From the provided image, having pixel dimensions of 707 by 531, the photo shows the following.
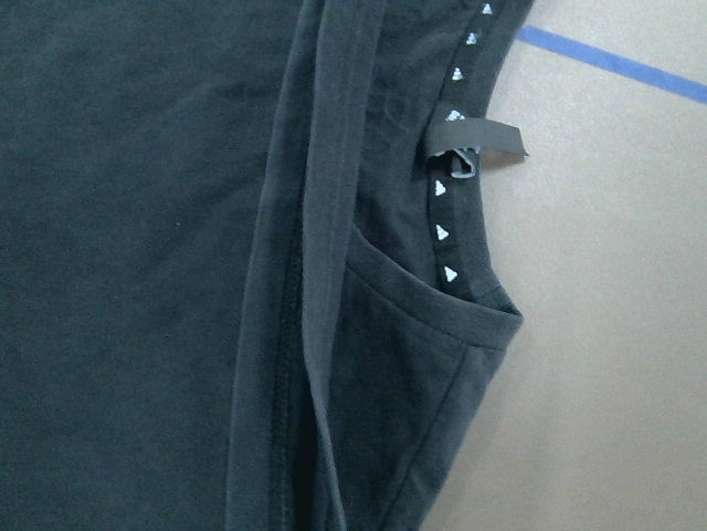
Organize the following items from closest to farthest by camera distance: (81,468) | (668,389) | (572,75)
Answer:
(81,468) < (668,389) < (572,75)

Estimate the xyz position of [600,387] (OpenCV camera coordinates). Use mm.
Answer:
(105, 53, 219)

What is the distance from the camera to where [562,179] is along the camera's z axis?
238 mm

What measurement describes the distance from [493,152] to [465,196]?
1.21 inches

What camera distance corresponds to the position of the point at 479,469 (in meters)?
0.207

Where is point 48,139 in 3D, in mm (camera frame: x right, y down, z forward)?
(-128, -52, 213)

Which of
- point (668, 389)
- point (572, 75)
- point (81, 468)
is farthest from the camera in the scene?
point (572, 75)

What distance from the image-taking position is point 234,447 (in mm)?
195

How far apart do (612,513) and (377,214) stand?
15.7cm

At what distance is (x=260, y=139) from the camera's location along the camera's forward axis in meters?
0.221

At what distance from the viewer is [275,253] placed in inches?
8.33

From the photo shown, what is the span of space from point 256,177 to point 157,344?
79 millimetres

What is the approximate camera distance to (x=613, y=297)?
0.228 meters

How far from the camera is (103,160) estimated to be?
21.4cm

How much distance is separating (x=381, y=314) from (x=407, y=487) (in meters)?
0.067

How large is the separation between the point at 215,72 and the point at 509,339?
0.559 feet

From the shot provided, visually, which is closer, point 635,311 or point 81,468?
point 81,468

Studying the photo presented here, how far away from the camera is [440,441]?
0.654 ft

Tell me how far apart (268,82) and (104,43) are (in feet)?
0.243

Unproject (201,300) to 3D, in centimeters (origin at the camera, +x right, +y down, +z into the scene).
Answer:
(-6.2, 1.5, 20.5)

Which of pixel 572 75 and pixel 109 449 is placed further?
pixel 572 75

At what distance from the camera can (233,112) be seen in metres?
0.222

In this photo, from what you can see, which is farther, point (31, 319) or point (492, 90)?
point (492, 90)
